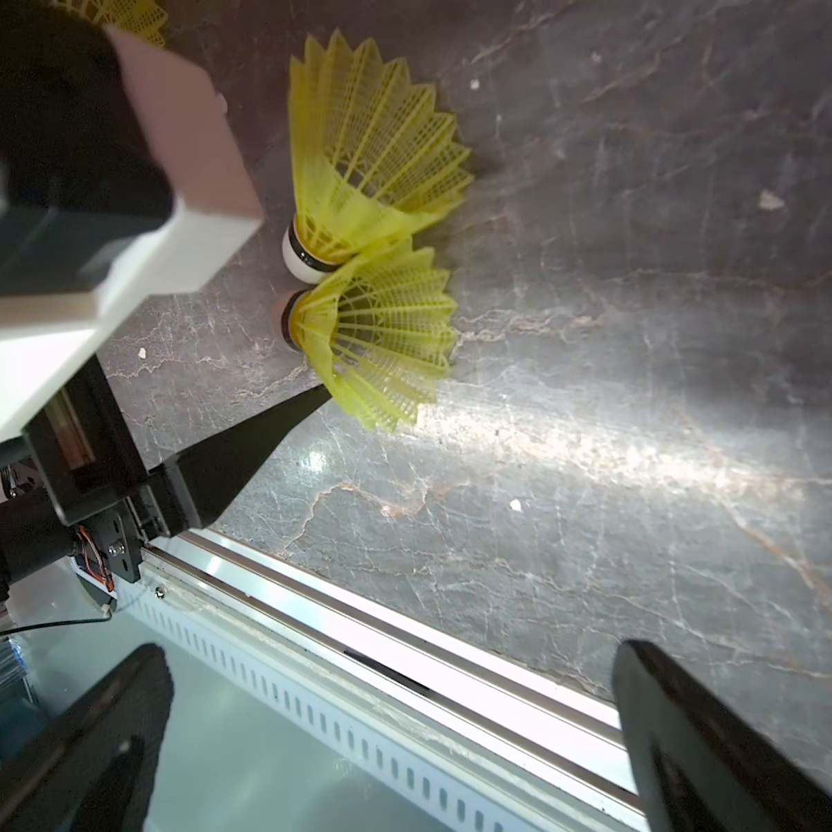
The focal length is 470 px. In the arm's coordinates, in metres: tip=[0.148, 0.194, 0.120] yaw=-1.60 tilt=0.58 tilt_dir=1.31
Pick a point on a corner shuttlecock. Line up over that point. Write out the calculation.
Corner shuttlecock: at (368, 324)
Where the gripper would land: (547, 459)
Gap right in the picture ≈ -0.063 m
Gap up in the picture ≈ 0.048 m
Picture right, in the arm's axes = (cos(yaw), sin(yaw)) = (cos(-1.60), sin(-1.60)) = (-0.029, -1.000)
Picture up, in the arm's axes = (-sin(yaw), cos(yaw)) = (1.000, -0.029)
Move = gap right × picture right + gap up × picture up = -0.063 × (-0.029, -1.000) + 0.048 × (1.000, -0.029) = (0.050, 0.062) m
Target = tip + move = (0.148, 0.194) + (0.050, 0.062) = (0.198, 0.256) m
Length of the move = √(0.050² + 0.062²) = 0.080 m
Lined up before moving (within 0.02 m)? 0.080 ≥ 0.02, so no
